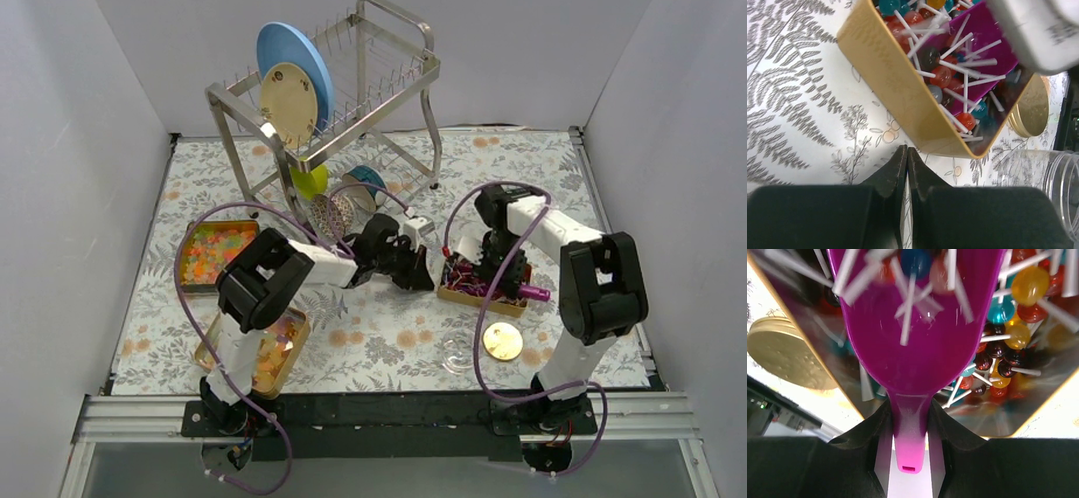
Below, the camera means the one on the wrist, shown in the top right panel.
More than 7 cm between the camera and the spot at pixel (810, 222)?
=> no
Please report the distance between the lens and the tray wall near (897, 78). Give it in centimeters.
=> 11.4 cm
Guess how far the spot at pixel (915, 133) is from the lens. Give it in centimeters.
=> 14.5 cm
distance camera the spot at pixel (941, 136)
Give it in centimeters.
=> 12.8 cm
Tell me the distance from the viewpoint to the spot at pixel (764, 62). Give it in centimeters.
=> 10.7 cm
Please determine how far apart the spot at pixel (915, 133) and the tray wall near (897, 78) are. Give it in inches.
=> 1.8 in
